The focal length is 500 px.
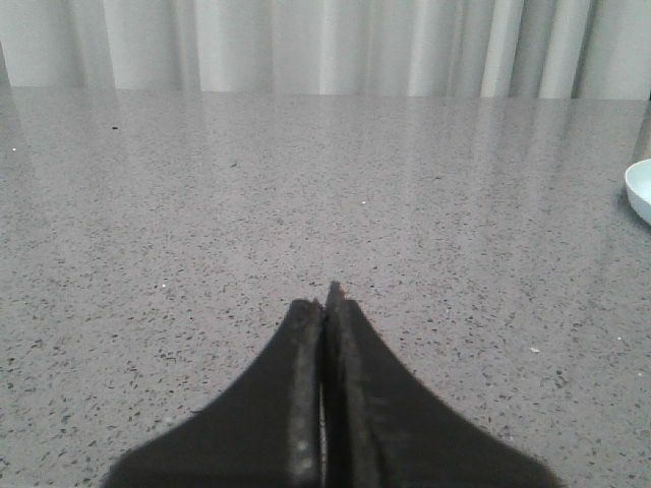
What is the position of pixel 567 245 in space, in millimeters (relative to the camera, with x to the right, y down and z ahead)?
(154, 15, 321)

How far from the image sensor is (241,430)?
6.5 cm

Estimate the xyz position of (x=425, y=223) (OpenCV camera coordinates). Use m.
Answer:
(0.069, 0.001, 0.347)

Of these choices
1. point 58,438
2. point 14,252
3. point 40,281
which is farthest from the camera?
point 14,252

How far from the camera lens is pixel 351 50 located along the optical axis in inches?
28.26

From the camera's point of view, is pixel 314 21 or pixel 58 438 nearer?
pixel 58 438

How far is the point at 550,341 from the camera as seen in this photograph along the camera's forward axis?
0.237m

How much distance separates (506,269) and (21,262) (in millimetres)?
282

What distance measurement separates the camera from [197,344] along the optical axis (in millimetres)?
230

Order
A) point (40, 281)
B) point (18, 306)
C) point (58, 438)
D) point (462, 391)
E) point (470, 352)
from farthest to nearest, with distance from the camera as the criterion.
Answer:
point (40, 281)
point (18, 306)
point (470, 352)
point (462, 391)
point (58, 438)

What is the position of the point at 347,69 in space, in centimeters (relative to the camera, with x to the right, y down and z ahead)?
(3.1, -22.1, 72.8)

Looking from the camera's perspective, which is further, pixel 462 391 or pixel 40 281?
pixel 40 281

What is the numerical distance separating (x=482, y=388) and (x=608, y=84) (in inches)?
27.28

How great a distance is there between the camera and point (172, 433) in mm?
64

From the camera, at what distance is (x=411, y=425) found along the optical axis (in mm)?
69

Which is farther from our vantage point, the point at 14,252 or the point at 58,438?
the point at 14,252

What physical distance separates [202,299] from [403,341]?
0.346 ft

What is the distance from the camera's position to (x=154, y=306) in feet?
0.837

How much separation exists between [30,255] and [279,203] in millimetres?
163

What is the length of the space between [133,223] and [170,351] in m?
0.142

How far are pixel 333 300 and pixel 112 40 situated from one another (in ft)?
2.331

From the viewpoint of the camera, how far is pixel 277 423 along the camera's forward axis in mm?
67

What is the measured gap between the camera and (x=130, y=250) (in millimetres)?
306
